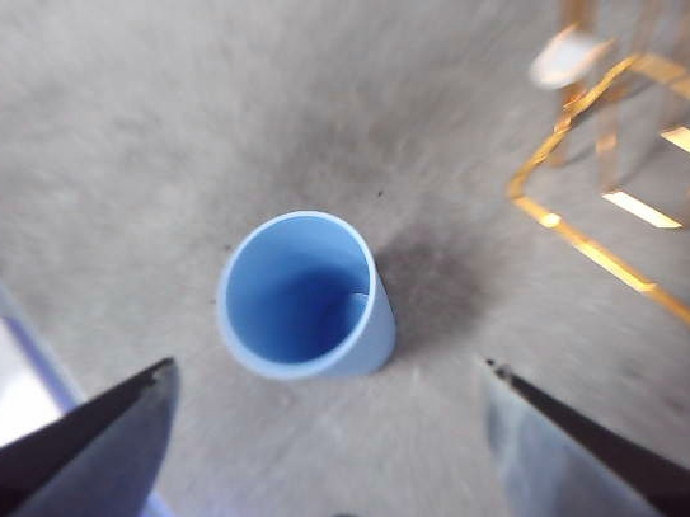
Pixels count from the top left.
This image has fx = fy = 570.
### Give me the range from the camera to the surface at x=98, y=194.
0.475 m

### how much behind the surface at x=599, y=503 is the surface at x=541, y=216
0.273 m

### Please report the distance between the lens and the surface at x=4, y=433.
0.422 m

